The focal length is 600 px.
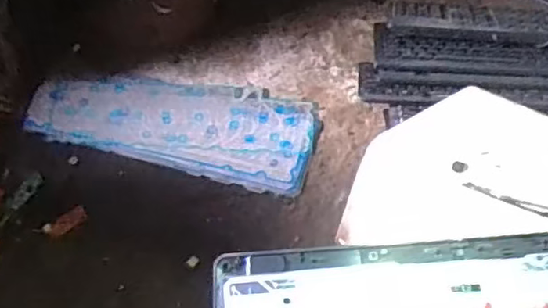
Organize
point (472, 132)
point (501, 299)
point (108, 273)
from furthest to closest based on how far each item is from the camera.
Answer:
point (108, 273) > point (472, 132) > point (501, 299)

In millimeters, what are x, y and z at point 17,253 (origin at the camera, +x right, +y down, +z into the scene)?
(-349, 138, 838)

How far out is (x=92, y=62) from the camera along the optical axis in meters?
0.97

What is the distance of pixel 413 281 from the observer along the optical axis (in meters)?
0.52

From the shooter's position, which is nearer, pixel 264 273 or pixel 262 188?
pixel 264 273

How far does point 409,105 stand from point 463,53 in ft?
0.37

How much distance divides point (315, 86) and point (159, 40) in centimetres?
26.3

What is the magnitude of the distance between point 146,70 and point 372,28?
35.6 centimetres

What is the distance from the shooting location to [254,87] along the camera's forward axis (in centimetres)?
91.7

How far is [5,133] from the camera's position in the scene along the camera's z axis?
895 millimetres

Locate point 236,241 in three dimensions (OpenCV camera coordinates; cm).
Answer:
(-5.0, 12.1, 81.4)

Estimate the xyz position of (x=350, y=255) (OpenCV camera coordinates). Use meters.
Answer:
(0.071, 0.094, 0.542)

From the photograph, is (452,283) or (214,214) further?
(214,214)

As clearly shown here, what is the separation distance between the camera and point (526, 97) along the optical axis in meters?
0.79

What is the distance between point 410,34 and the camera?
844 millimetres

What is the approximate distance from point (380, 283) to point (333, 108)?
1.355 ft

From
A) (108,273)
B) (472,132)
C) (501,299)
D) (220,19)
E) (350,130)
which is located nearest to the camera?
(501,299)

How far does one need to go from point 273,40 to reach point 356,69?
142 millimetres

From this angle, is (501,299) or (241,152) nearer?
(501,299)

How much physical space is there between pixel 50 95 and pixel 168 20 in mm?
212

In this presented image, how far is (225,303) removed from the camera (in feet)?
1.71

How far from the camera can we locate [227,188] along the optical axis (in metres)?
0.84

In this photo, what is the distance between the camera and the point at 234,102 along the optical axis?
90.5cm
